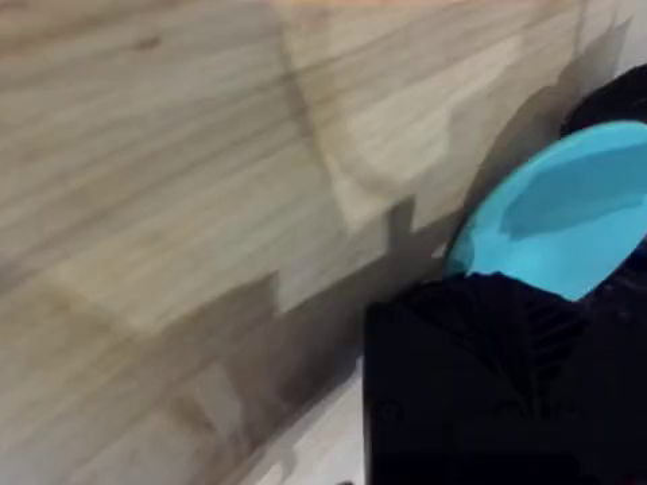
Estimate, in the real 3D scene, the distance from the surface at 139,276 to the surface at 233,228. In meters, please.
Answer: About 0.020 meters
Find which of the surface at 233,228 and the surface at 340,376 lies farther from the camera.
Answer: The surface at 340,376
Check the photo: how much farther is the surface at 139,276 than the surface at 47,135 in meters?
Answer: About 0.021 meters
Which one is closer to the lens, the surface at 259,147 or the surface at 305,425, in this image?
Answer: The surface at 259,147
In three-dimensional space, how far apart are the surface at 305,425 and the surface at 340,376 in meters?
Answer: About 0.020 meters
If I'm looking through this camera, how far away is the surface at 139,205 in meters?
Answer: About 0.081 meters
